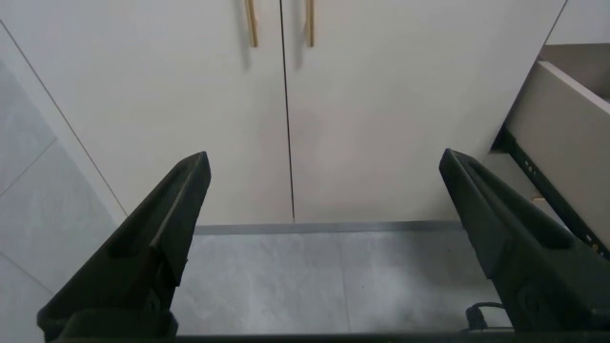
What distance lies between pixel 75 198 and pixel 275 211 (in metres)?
0.400

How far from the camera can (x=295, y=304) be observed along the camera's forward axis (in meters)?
0.722

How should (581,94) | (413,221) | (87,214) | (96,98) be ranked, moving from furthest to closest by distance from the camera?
(413,221)
(87,214)
(96,98)
(581,94)

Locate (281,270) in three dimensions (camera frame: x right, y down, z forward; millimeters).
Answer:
(-57, 241, 778)

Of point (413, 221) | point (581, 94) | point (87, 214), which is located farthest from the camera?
point (413, 221)

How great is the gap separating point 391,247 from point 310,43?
582 millimetres

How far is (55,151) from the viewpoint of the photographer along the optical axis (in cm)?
55.9

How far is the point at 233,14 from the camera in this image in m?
0.422

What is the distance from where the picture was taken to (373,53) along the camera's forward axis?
1.532 feet

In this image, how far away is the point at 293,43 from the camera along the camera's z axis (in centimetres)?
45.1

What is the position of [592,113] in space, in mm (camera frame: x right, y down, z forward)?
(404, -84, 431)

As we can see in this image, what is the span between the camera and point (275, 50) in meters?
0.458

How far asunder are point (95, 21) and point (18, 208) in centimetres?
32.2

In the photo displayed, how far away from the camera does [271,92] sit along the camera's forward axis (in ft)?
1.660

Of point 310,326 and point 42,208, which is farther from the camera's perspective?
point 310,326

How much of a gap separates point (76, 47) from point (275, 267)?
0.597 meters

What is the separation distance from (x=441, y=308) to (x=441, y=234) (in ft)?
0.684

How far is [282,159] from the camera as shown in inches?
23.77

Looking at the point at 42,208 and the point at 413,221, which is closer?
the point at 42,208

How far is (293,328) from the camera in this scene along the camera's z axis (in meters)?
0.689

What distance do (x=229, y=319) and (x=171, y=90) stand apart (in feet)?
1.667

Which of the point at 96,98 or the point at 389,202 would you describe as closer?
the point at 96,98

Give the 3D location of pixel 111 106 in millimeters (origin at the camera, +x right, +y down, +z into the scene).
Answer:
(-325, -114, 518)
